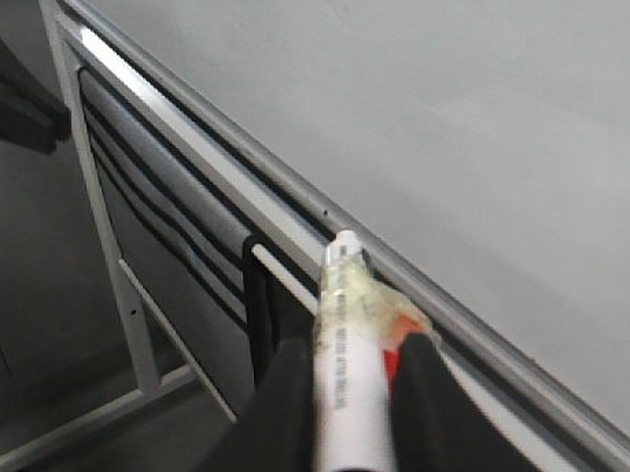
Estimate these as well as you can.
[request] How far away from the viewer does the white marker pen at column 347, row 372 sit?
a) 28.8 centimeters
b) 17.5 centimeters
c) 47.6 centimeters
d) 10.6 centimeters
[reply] d) 10.6 centimeters
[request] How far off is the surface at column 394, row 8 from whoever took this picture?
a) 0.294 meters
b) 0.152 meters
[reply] a) 0.294 meters
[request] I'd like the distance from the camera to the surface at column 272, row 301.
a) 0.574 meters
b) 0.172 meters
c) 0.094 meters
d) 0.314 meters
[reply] a) 0.574 meters
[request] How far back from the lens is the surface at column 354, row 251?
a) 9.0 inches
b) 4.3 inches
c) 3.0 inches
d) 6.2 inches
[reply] d) 6.2 inches
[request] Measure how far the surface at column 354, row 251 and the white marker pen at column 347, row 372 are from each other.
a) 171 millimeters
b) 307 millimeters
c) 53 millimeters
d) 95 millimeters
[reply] c) 53 millimeters
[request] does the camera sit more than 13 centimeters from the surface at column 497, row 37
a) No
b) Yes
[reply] b) Yes
